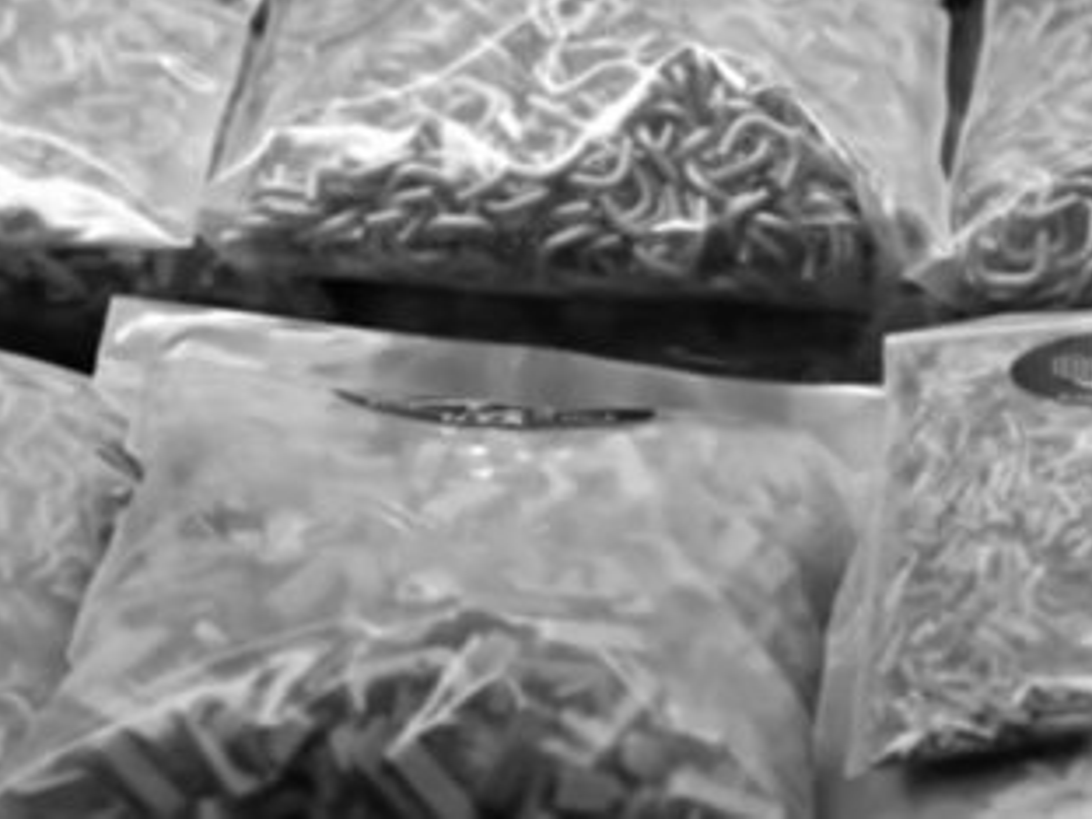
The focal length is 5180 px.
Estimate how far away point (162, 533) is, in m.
0.972
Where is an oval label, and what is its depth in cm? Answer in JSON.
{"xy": [502, 414], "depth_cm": 100.1}
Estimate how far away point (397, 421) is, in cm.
99.8
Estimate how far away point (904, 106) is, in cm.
106.8
